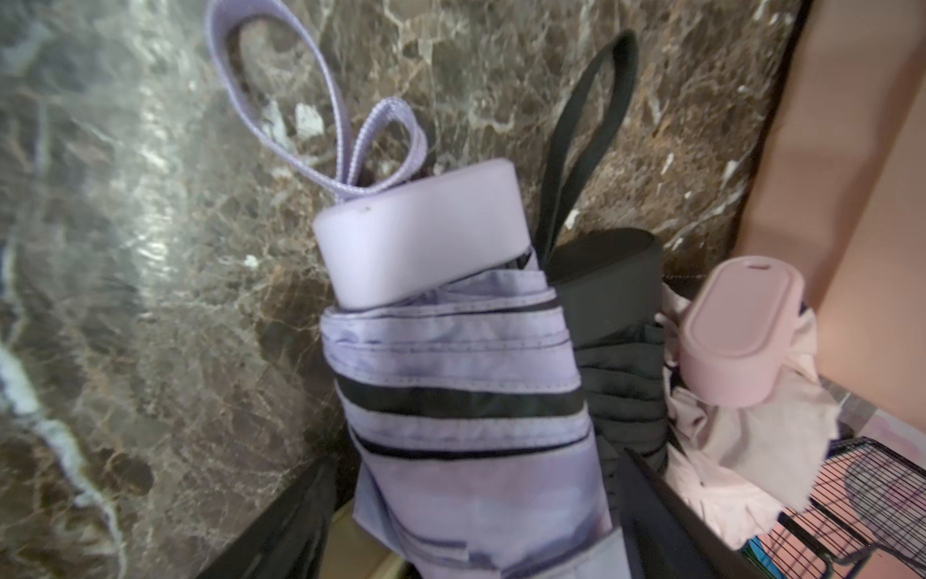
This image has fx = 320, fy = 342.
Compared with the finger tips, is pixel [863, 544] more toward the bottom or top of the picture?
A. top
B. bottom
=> B.
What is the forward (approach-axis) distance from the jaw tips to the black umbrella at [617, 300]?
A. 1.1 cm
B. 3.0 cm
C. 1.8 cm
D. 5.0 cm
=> B.
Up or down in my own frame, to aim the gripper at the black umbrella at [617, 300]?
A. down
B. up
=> B.
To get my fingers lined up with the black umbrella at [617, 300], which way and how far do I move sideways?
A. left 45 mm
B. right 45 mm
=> B.
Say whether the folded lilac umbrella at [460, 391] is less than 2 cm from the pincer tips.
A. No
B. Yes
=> A.
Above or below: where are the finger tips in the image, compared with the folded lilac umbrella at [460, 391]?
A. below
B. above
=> A.
